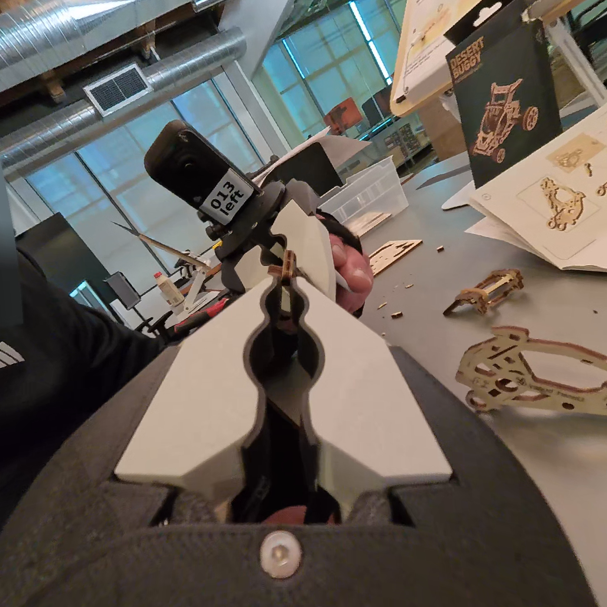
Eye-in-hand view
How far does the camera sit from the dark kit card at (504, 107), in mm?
384 mm.
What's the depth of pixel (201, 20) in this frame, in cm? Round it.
454 cm.
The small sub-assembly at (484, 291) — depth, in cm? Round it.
26 cm.
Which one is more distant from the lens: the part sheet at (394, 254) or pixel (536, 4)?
The part sheet at (394, 254).
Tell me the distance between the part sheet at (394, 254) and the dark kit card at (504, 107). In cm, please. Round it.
20 cm.
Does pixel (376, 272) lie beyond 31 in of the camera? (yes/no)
No.
